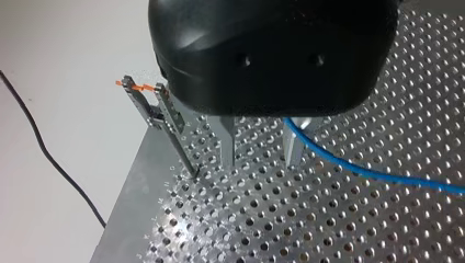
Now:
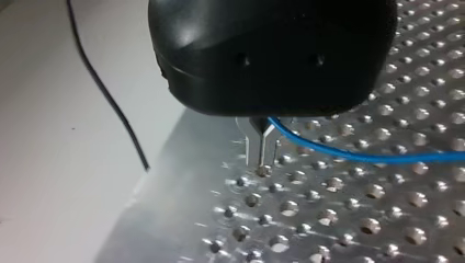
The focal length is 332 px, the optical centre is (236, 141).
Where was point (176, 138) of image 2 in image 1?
[116, 214]
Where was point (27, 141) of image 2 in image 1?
[16, 208]
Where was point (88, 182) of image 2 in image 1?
[62, 242]
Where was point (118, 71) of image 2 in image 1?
[74, 149]
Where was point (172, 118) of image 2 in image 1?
[113, 194]
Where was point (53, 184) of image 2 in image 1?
[40, 242]
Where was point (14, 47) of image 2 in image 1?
out of view
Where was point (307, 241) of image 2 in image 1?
out of view
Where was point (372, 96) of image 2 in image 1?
[232, 188]
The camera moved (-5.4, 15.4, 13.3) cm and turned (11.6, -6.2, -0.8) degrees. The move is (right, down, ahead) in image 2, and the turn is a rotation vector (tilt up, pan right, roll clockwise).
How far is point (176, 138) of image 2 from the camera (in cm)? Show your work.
In image 1: (116, 214)
Lens distortion: small
Without the rotation = (116, 214) rotated by (-11.6, 6.2, 0.8) degrees = (147, 283)
Shift in y = 283 - 138 = 145 px
Pixels from centre = 283 - 141 = 142 px
Depth = (focal length * move down - pixels from centre * move ahead) / shift = (332 * 15.4 - 142 * 13.3) / 145 = (5112.8 - 1888.6) / 145 = 3224.2 / 145 = 22.2 cm
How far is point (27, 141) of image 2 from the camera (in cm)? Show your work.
In image 1: (16, 208)
Lens distortion: small
Without the rotation = (16, 208) rotated by (-11.6, 6.2, 0.8) degrees = (52, 272)
Shift in y = 272 - 141 = 131 px
Pixels from centre = 272 - 141 = 131 px
Depth = (focal length * move down - pixels from centre * move ahead) / shift = (332 * 15.4 - 131 * 13.3) / 131 = (5112.8 - 1742.3) / 131 = 3370.5 / 131 = 25.7 cm
